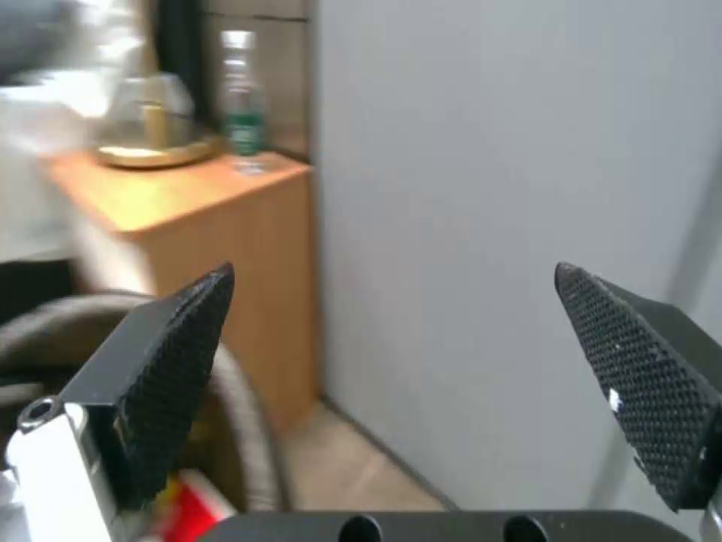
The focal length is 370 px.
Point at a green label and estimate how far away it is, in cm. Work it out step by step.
Position in the image: (244, 126)
Edges: (229, 134), (262, 133)
Size in pixels = sqrt((262 - 229)**2 + (134 - 133)**2) = 33 px
Real size ~ 5.5 cm
Distance = focal length * real size / size in pixels = 370 * 5.5 / 33 = 61.7 cm
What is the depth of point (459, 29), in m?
0.413
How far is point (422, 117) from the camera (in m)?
0.479
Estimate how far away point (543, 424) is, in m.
0.505
